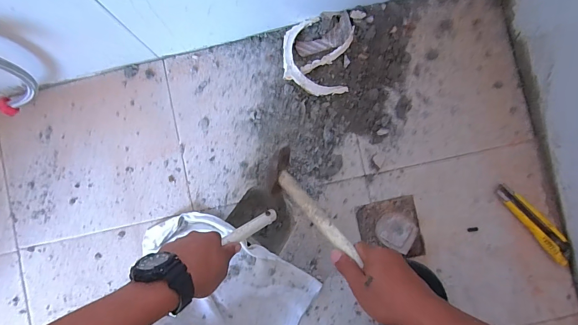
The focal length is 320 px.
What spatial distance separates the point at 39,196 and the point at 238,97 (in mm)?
382

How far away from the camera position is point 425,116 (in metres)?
0.56

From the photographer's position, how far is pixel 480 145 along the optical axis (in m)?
0.56

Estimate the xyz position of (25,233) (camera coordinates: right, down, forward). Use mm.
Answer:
(-452, 122, 554)

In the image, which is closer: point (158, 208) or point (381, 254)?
point (381, 254)

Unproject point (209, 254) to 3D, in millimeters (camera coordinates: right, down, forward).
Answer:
(-100, 117, 409)

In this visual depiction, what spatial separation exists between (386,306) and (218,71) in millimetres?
446

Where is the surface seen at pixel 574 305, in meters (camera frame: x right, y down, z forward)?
(0.480, 0.240, 0.543)

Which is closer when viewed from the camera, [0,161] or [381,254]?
[381,254]

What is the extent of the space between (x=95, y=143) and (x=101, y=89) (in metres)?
0.10

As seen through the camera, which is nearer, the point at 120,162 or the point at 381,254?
the point at 381,254

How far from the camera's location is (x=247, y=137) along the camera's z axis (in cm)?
55.8

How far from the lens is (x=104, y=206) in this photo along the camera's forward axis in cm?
55.3

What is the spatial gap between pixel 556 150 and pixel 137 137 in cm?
70.1

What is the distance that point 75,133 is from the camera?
55.9 centimetres

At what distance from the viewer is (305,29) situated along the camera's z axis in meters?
0.57

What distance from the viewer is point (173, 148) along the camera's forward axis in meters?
0.56

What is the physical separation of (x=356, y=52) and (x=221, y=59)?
9.25 inches

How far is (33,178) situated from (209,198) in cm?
30.7

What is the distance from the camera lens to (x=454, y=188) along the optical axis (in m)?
0.56

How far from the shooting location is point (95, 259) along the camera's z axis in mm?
547
